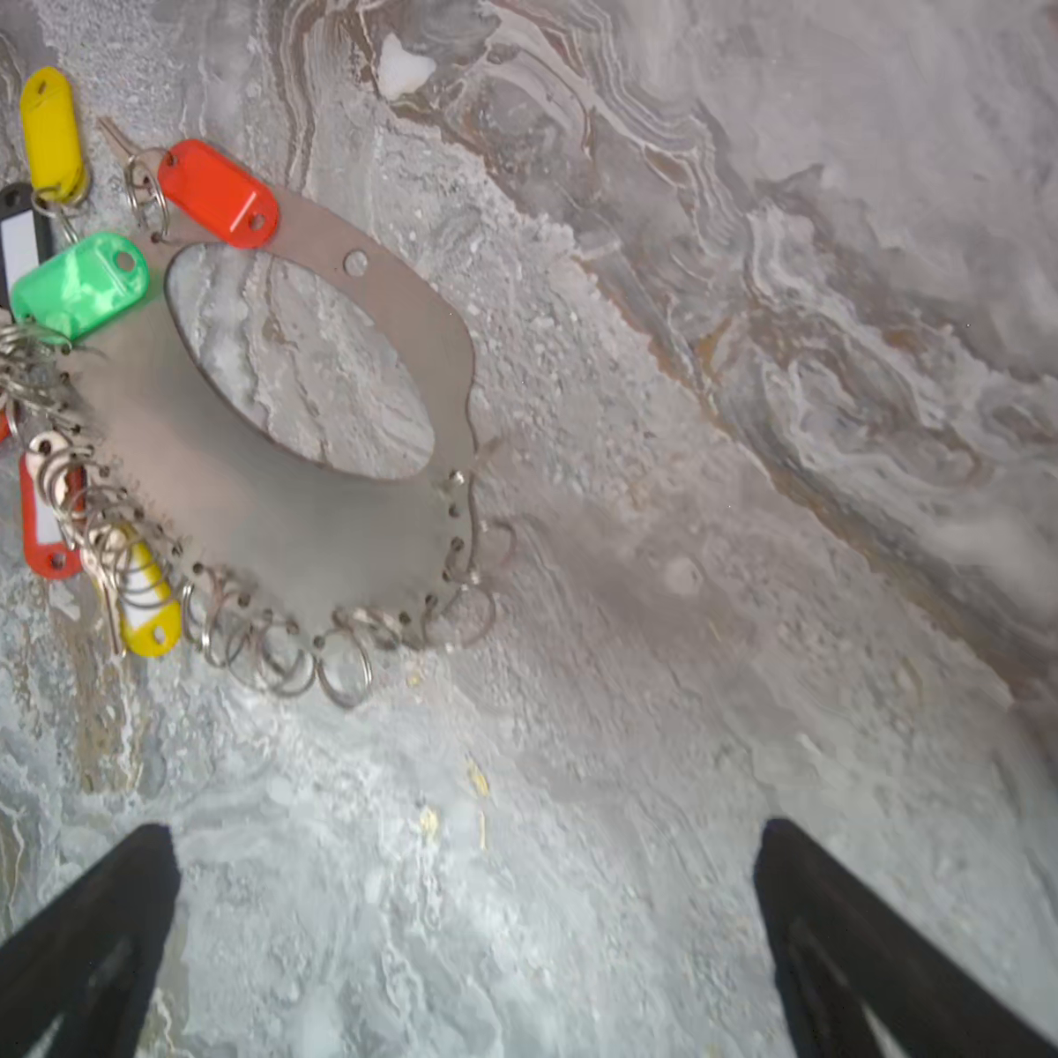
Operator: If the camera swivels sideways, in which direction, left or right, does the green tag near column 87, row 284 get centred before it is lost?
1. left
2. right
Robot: 1
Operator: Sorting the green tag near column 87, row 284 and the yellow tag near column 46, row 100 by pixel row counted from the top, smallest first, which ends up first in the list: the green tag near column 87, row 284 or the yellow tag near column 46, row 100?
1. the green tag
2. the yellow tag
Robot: 2
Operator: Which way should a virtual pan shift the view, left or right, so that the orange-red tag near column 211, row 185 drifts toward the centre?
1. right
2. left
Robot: 2
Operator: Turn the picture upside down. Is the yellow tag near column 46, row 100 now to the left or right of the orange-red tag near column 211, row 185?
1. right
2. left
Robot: 1
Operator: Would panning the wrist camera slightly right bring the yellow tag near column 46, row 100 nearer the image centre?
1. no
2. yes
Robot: 1
